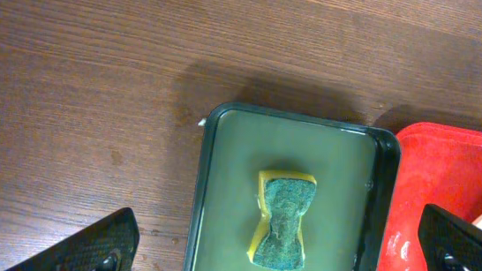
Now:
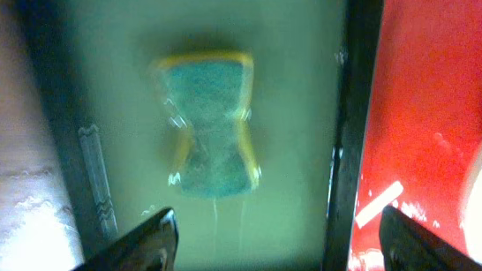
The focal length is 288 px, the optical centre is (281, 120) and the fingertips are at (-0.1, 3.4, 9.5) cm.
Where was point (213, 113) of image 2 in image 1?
[291, 211]
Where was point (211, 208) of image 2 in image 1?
out of view
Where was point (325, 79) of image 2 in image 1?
[356, 200]
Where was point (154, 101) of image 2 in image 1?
[249, 197]
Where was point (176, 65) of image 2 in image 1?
[274, 177]
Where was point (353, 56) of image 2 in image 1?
[378, 187]
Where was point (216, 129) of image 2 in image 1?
[291, 221]
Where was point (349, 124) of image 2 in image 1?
[371, 232]
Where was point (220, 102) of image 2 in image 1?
[297, 205]
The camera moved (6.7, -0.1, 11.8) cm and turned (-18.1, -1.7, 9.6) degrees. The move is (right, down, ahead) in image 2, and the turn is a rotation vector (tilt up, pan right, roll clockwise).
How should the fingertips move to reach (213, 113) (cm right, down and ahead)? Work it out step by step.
Match in image 1: (291, 211)
Lens distortion: small
Without the rotation = (291, 211) rotated by (18.1, 1.7, -9.6) degrees = (306, 114)
Parallax in x = 306 − 213 = 93 px
Pixels from centre = 306 − 281 = 25 px
Depth = (focal length × move right − pixels from centre × move ahead) / parallax = (288 × 6.7 − 25 × 11.8) / 93 = (1929.6 − 295) / 93 = 1634.6 / 93 = 17.6 cm
Right of the camera = (x − centre x) × depth / focal length = (213 − 281) × 17.6 / 288 = -4.2 cm
Down from the camera = (y − centre y) × depth / focal length = (113 − 120) × 17.6 / 288 = -0.4 cm
From the fingertips = (right, down, depth) − fingertips = (-4.2, -0.4, 17.6) − (-0.1, 3.4, 9.5) = (-4.1, -3.8, 8.1) cm
Between the fingers? no
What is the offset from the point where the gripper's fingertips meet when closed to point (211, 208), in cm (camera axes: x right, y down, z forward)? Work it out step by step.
Match in image 1: out of view, so can't triangulate
Estimated depth ≈ 22.7 cm
Right of the camera = (x − centre x) × depth / focal length = (211 − 281) × 22.7 / 288 = -5.5 cm
Down from the camera = (y − centre y) × depth / focal length = (208 − 120) × 22.7 / 288 = 6.9 cm
From the fingertips = (right, down, depth) − fingertips = (-5.5, 6.9, 22.7) − (-0.1, 3.4, 9.5) = (-5.4, 3.5, 13.2) cm
Between the fingers? no
